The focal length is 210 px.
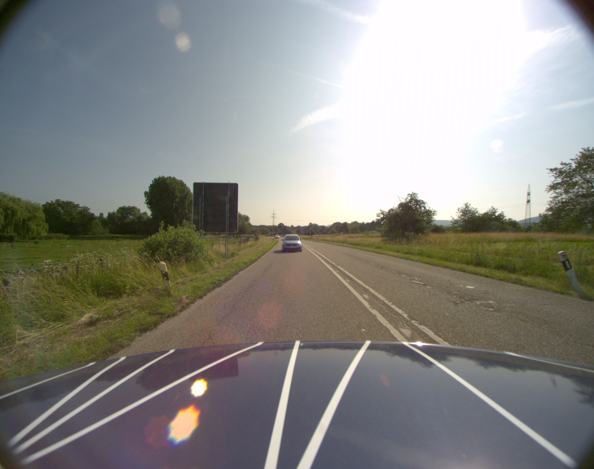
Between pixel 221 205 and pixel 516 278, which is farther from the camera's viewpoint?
pixel 221 205

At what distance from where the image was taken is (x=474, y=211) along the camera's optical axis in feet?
182

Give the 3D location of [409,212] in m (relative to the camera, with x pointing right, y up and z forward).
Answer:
(17.44, 3.82, 32.61)

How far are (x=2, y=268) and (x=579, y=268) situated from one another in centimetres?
3694

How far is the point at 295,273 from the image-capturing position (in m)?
8.97

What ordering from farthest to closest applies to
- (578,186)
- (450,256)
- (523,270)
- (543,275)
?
1. (578,186)
2. (450,256)
3. (523,270)
4. (543,275)

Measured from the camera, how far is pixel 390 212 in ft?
98.8

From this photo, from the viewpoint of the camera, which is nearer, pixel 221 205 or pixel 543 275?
pixel 543 275

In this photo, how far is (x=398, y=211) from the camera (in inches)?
1168

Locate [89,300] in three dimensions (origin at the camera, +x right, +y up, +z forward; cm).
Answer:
(-501, -152, 502)

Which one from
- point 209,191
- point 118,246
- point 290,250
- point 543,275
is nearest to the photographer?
point 543,275

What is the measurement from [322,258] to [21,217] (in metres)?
83.6

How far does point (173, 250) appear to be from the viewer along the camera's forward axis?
9428 mm

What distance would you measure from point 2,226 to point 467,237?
95419 mm

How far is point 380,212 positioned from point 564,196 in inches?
1300

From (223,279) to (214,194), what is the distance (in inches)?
332

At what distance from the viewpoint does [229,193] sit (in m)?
14.2

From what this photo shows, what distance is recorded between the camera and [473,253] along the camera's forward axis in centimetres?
951

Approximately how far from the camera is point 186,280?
8336 millimetres

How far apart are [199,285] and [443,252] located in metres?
13.6

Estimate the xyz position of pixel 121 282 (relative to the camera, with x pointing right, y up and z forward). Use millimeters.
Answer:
(-4989, -1288, 5903)

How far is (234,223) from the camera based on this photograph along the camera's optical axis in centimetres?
1437
